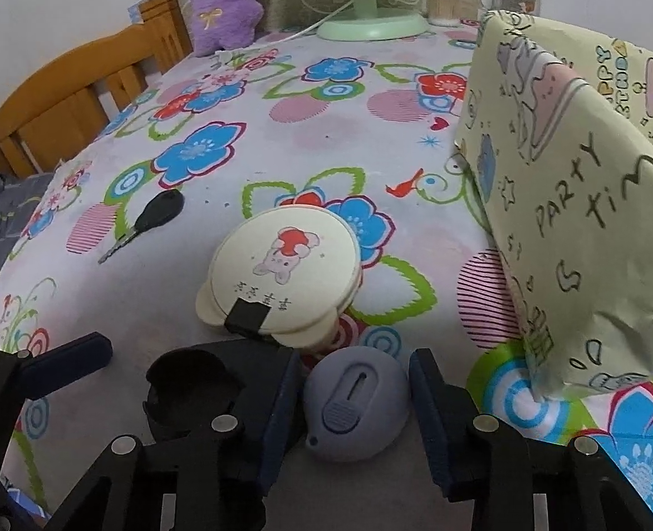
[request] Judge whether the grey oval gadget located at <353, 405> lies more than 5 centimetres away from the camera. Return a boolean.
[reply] True
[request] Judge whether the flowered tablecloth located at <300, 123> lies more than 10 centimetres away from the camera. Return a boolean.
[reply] True
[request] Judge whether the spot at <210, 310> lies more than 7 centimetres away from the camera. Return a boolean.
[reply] True
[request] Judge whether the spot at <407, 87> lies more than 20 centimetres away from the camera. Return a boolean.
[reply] True
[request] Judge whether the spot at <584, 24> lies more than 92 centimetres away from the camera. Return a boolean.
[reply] False
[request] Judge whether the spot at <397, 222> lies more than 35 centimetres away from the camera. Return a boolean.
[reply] False
